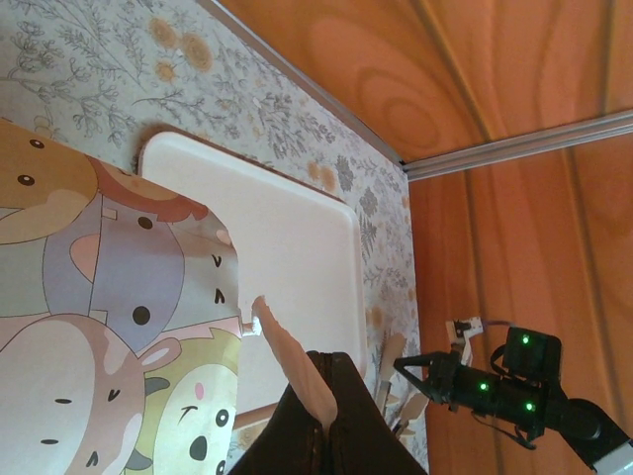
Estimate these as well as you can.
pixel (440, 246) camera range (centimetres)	88.3
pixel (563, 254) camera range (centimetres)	74.8
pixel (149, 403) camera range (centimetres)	12.2
